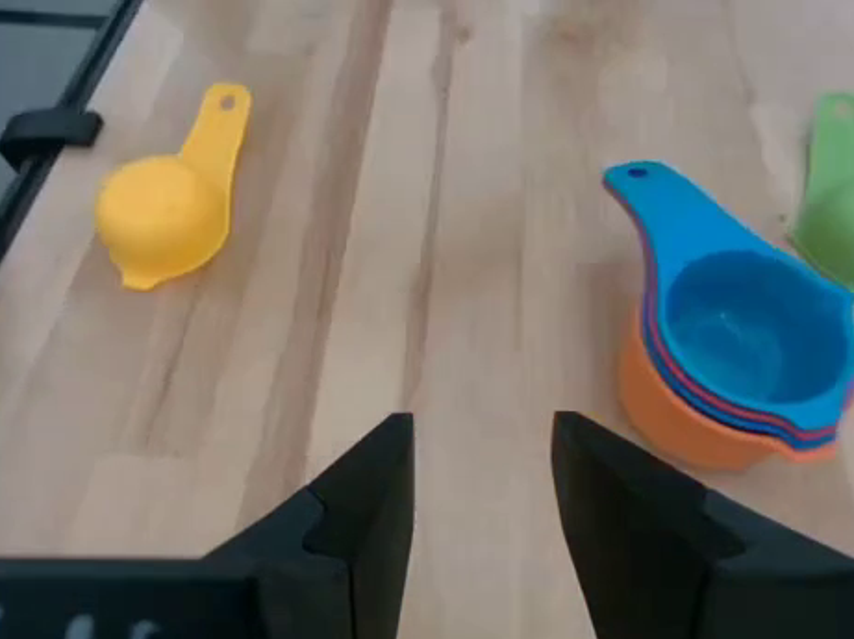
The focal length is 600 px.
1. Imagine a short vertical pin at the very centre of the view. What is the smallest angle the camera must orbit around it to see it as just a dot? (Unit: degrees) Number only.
31
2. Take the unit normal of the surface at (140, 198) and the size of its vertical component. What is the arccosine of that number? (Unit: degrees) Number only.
8
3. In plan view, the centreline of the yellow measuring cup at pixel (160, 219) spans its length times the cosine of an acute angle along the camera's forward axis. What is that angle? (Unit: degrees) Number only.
18
